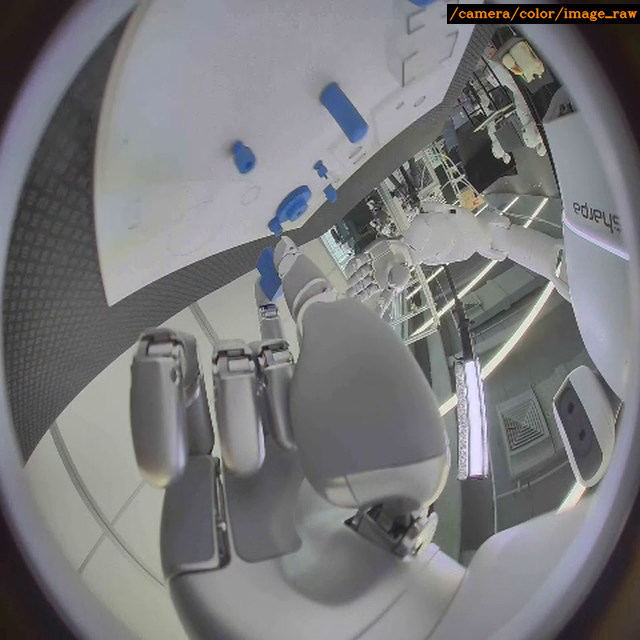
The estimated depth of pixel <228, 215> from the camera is 17.1 cm.
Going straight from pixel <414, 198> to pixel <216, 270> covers 85.8 cm.
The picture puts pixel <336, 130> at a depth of 15.7 cm.
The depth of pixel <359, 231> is 191.2 cm.
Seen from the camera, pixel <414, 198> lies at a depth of 69.7 cm.
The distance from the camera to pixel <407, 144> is 34.5 cm.
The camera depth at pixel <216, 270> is 27.7 cm.
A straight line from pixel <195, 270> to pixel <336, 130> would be 23.1 cm long.
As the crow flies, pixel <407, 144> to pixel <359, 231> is 165.0 cm.
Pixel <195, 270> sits 21.7 cm from the camera.
